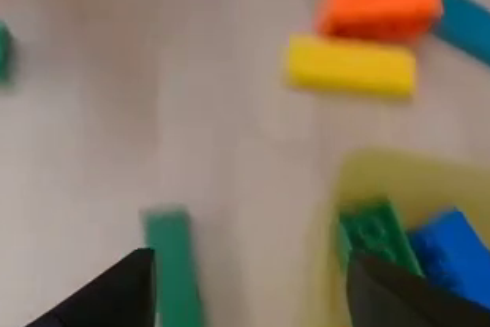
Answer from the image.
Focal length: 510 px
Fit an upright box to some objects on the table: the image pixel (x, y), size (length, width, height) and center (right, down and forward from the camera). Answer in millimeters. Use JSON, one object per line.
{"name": "yellow block", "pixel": [312, 62], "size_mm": [76, 29, 19], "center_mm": [62, -56, 318]}

